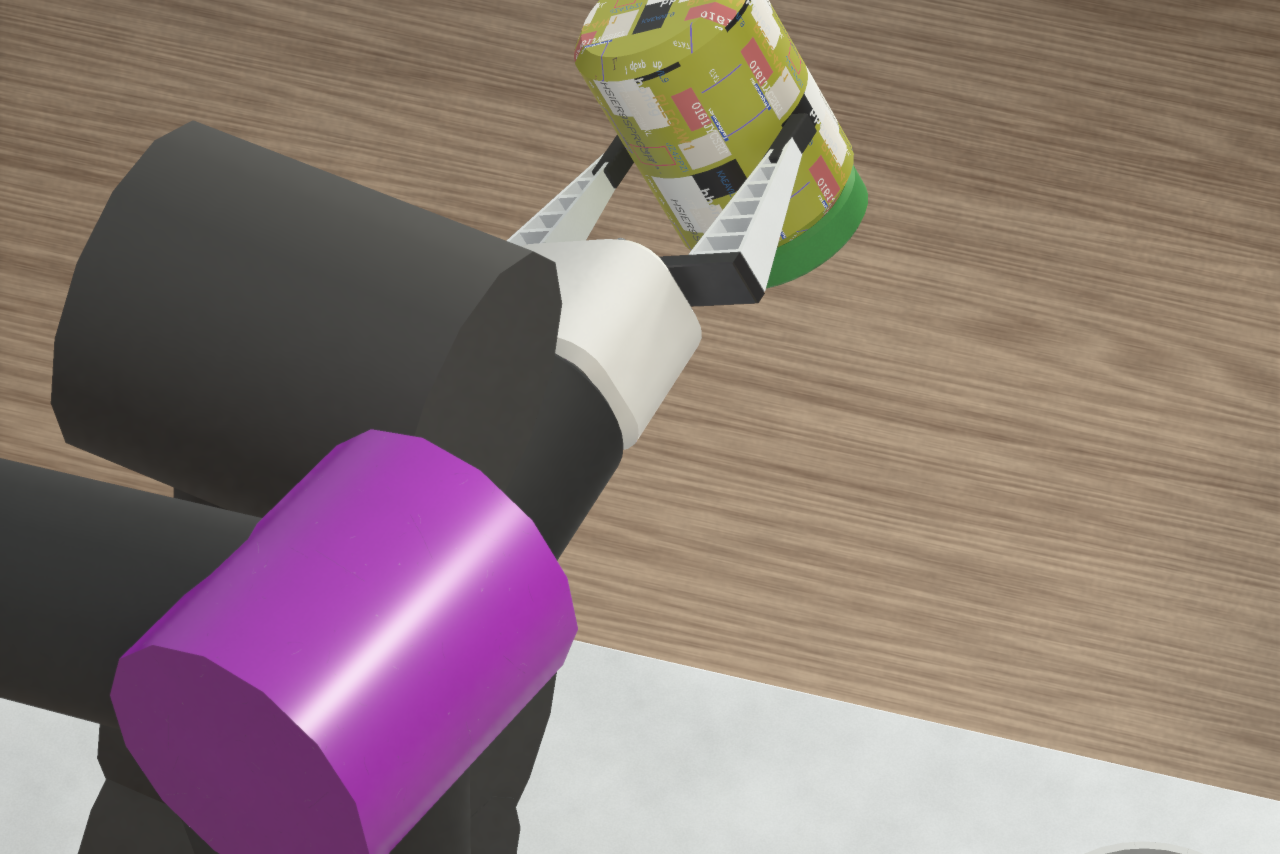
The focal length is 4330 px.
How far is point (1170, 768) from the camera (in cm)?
263.1
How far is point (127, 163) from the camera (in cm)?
294.5
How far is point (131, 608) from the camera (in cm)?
104.1
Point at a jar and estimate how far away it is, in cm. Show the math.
Pixel: (720, 117)
Edge pixels: (642, 173), (809, 72)
Apparent size = √((809 − 642)² + (173 − 72)²) = 195 px
Real size ≈ 6.8 cm
Distance = focal length × real size ÷ apparent size = 4330 × 6.8 ÷ 195 = 151.0 cm
